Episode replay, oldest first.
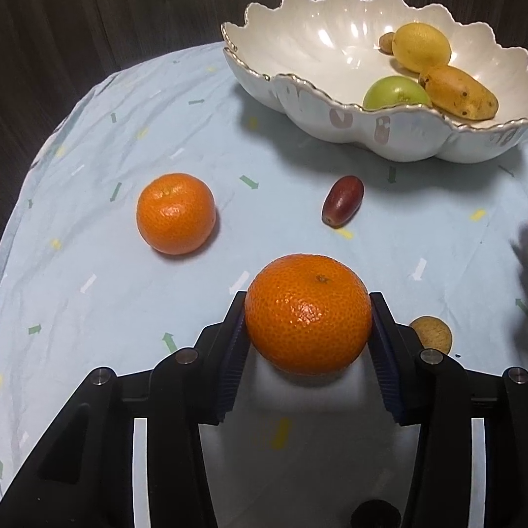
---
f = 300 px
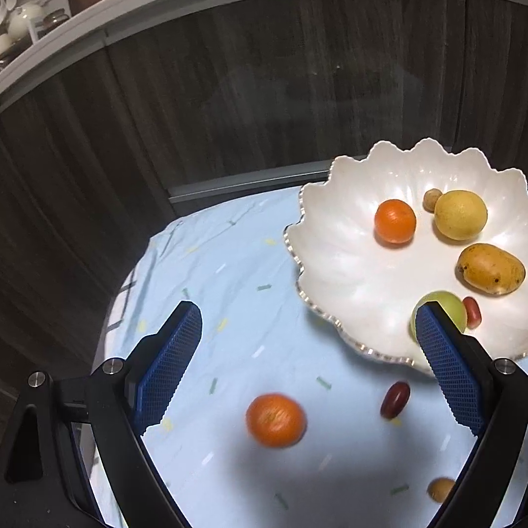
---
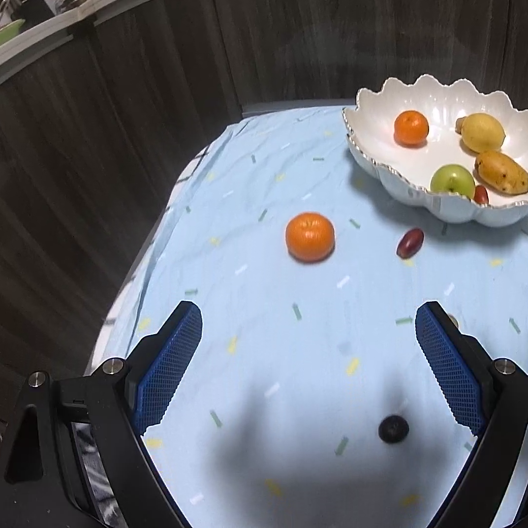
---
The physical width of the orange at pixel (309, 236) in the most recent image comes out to 4.4 cm.
